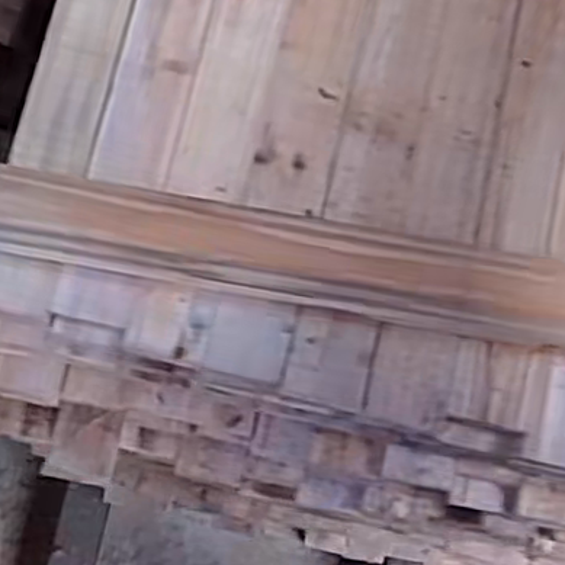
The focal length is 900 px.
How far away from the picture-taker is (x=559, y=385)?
1.948ft

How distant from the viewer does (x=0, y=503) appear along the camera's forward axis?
1.252m

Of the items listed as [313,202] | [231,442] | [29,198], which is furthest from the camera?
[231,442]

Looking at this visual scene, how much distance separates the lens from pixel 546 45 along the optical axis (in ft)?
2.164

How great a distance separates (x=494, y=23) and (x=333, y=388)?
0.284m

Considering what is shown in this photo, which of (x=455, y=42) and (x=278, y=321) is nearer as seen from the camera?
(x=278, y=321)

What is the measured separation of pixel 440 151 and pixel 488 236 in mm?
66

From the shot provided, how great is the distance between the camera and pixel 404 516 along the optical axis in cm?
73.7

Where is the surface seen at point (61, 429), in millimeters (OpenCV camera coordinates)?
(-181, 120, 723)

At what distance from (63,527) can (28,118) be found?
2.421 ft

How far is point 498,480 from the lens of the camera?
2.282 feet

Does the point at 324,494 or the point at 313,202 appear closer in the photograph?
the point at 313,202

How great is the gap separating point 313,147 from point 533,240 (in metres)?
0.157

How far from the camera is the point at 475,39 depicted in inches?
25.80

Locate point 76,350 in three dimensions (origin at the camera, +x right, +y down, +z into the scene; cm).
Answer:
(-14.4, 4.7, 61.9)

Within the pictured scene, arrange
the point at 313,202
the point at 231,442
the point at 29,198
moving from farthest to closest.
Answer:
the point at 231,442 > the point at 313,202 > the point at 29,198

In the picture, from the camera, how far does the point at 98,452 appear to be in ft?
2.415

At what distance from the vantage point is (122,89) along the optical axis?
610 mm

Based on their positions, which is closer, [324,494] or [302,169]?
[302,169]

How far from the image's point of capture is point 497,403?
0.588 meters

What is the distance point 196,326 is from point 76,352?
0.102 m

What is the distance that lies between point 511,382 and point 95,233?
0.923 feet

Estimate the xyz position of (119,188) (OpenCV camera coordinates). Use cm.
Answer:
(-10.2, -5.9, 56.3)
